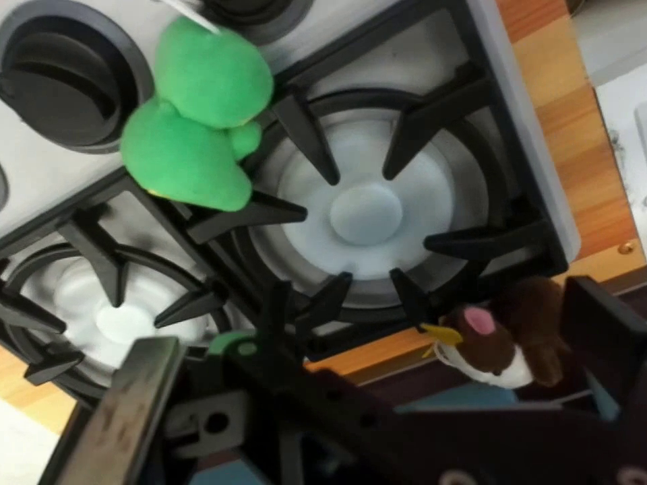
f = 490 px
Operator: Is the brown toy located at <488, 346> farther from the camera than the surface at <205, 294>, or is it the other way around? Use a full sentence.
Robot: Checking the brown toy located at <488, 346> against the surface at <205, 294>, the farther from the camera turns out to be the surface at <205, 294>.
